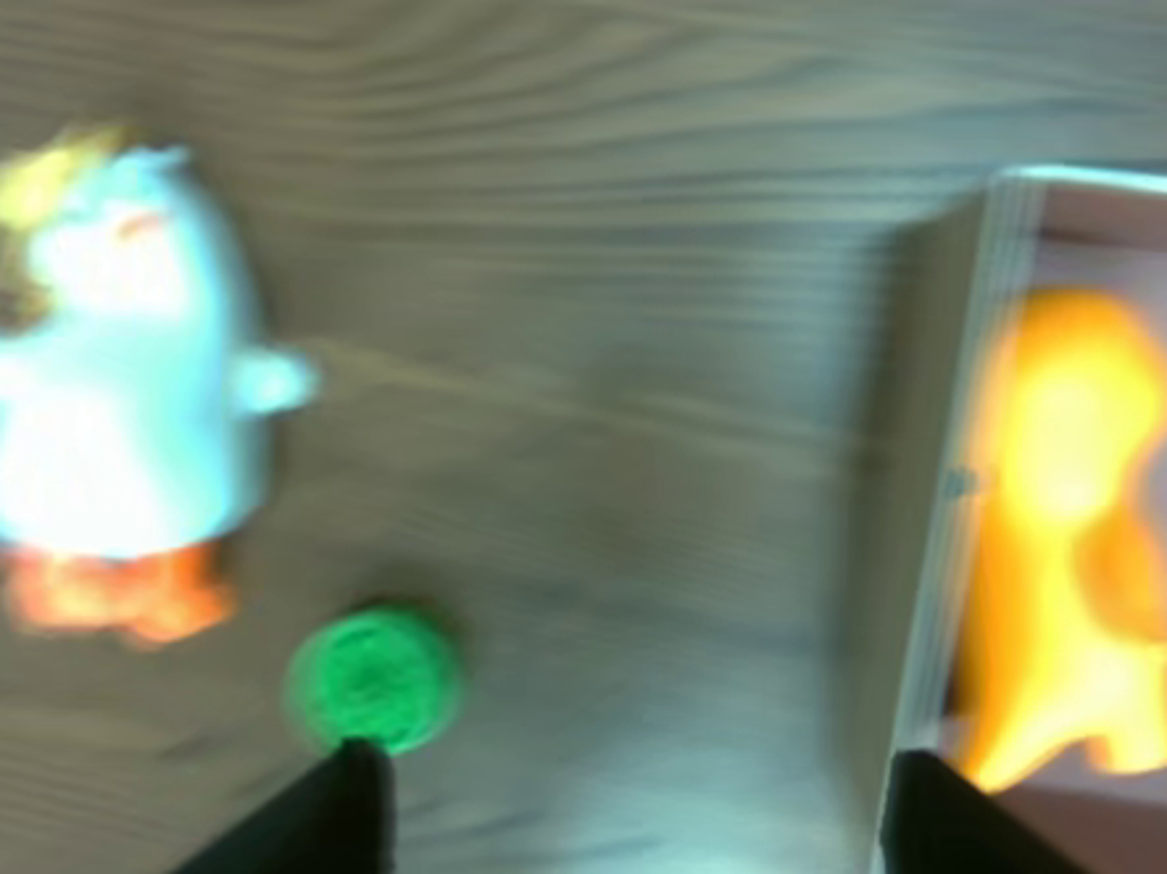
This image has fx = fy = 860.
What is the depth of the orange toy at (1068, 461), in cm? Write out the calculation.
Actual span ~ 12.7 cm
Opposite edges: (1064, 290), (1077, 740)
Span in the image = sqrt((1077 - 1064)**2 + (740 - 290)**2) = 450 px
Distance from the camera = focal length * actual span / span in the image = 860 * 12.7 / 450 = 24.3 cm
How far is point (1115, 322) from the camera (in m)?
0.226
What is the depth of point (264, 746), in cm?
32.7
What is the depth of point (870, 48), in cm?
27.4
